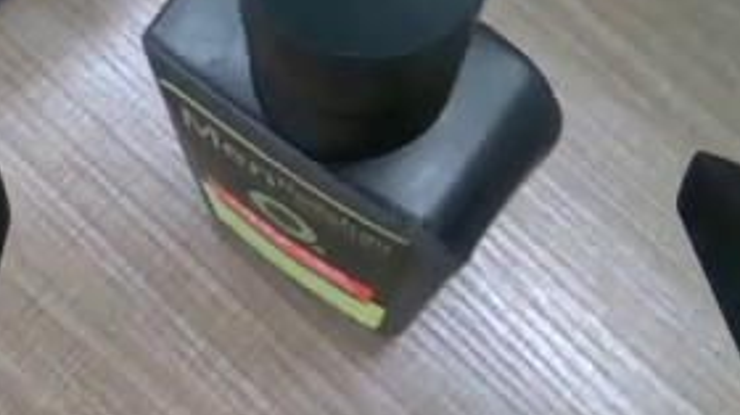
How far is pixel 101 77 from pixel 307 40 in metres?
0.154

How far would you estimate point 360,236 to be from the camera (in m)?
0.147

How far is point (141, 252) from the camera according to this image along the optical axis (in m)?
0.225

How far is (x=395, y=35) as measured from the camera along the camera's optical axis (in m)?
0.100

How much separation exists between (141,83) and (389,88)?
146mm

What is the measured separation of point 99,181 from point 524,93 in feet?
0.441

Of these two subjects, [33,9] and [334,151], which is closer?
[334,151]

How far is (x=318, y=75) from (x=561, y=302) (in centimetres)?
14.1

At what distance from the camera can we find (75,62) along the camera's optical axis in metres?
0.237

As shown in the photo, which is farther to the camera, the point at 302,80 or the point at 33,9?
the point at 33,9

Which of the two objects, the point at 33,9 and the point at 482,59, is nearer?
the point at 482,59

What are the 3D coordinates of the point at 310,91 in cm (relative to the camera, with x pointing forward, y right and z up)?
(11.0, -0.8, 1.5)

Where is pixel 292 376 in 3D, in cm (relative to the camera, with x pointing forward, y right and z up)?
(21.9, -2.0, -4.3)

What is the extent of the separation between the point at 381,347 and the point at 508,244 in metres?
0.043

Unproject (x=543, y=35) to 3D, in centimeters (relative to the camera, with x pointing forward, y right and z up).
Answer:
(24.8, 4.7, 4.8)

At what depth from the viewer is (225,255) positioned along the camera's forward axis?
226 mm

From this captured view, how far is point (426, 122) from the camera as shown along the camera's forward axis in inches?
4.97

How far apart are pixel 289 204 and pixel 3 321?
10.7cm

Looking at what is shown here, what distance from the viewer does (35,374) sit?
0.214 meters

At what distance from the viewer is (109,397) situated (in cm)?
21.4

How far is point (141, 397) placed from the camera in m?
0.215
